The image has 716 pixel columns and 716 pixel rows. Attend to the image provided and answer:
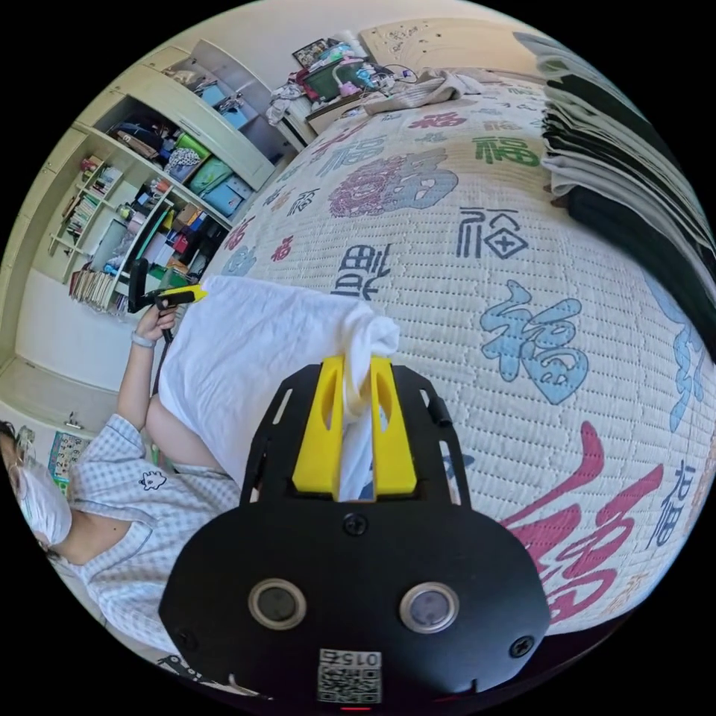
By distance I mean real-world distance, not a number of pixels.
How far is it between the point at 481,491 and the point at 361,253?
20.8 centimetres

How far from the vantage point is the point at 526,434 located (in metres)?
0.092

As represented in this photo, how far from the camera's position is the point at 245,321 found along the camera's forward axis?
0.240 metres

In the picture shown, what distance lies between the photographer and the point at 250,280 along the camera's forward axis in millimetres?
261

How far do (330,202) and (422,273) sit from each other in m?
0.187

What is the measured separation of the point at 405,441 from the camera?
0.232ft

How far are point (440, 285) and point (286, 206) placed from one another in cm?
32.5

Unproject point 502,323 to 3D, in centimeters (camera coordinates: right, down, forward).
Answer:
(9.1, -2.6, 11.3)

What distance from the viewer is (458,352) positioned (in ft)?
0.406

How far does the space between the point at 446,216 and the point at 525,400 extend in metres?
0.158

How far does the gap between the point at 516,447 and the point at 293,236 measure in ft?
1.056

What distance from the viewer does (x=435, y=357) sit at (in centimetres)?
13.1

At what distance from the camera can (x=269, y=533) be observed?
0.041 metres

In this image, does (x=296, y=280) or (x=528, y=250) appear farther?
(x=296, y=280)

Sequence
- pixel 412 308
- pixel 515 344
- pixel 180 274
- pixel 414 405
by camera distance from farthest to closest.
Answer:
pixel 180 274 > pixel 412 308 > pixel 515 344 > pixel 414 405

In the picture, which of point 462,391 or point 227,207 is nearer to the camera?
point 462,391

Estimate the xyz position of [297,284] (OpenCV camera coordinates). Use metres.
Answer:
(-0.067, -0.088, 0.217)

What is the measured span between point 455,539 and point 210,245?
81.07 inches

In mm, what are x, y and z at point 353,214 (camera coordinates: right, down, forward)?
(-5, -167, 201)

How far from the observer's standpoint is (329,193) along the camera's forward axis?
0.238 meters

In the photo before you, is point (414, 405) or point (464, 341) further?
point (464, 341)

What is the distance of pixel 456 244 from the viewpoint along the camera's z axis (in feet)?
0.452

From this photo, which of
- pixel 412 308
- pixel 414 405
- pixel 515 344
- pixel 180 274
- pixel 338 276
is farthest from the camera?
pixel 180 274
